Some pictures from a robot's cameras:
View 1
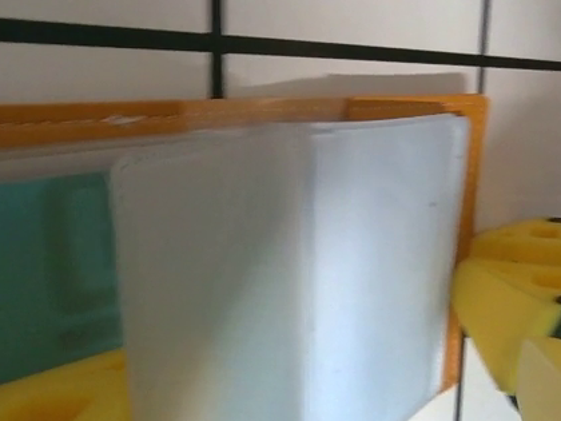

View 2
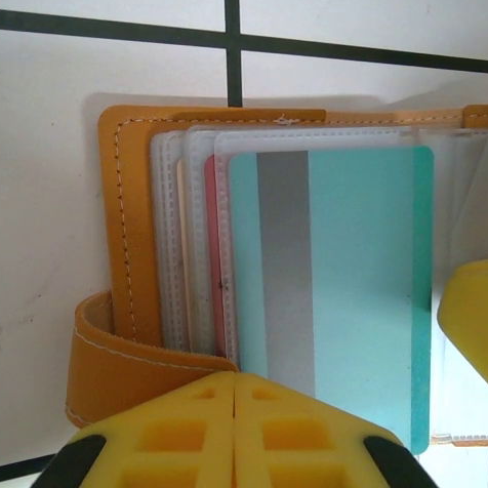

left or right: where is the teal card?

Right.

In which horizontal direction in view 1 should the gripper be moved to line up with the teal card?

Left.

